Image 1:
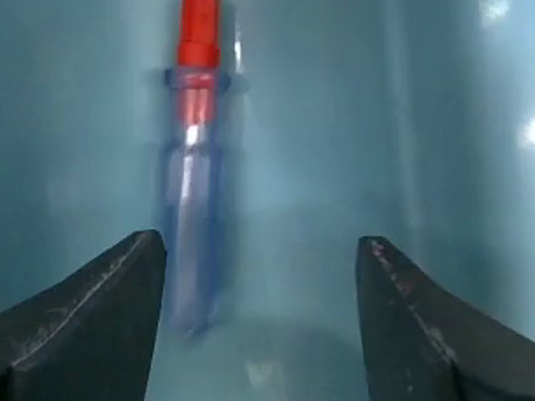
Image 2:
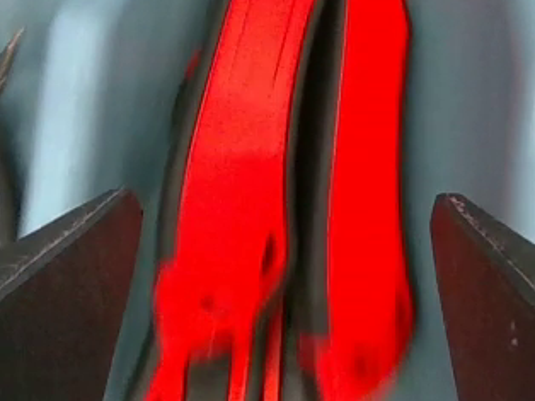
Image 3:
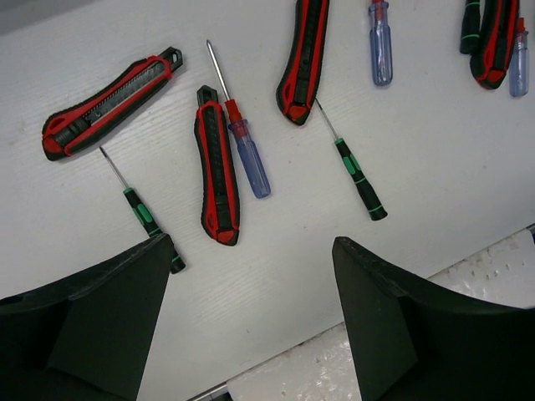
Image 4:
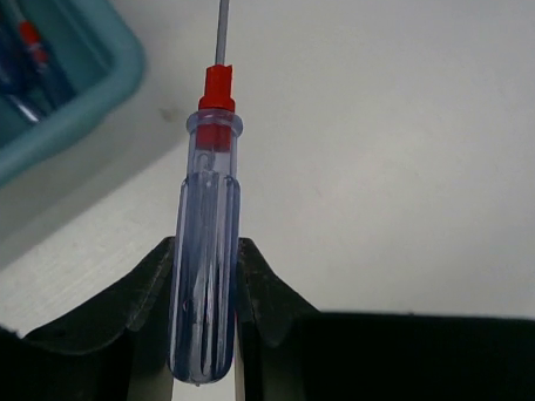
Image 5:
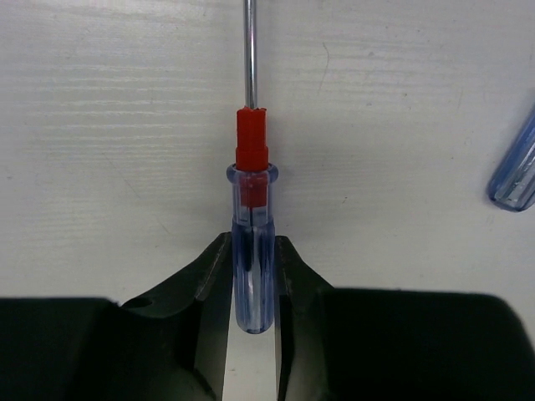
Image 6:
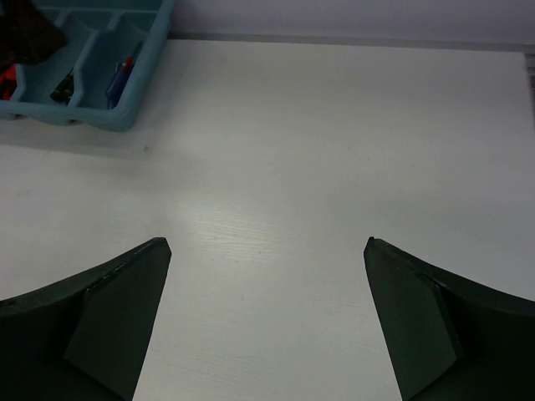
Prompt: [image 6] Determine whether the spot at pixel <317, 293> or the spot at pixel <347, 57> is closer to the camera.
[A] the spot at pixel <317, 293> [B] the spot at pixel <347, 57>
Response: [A] the spot at pixel <317, 293>

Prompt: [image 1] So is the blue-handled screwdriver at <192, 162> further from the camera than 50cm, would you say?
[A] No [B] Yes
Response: [A] No

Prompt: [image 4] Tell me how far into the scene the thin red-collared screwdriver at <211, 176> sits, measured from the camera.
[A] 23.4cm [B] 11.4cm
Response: [B] 11.4cm

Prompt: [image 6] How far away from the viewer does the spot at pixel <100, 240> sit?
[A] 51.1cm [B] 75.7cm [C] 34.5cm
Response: [A] 51.1cm

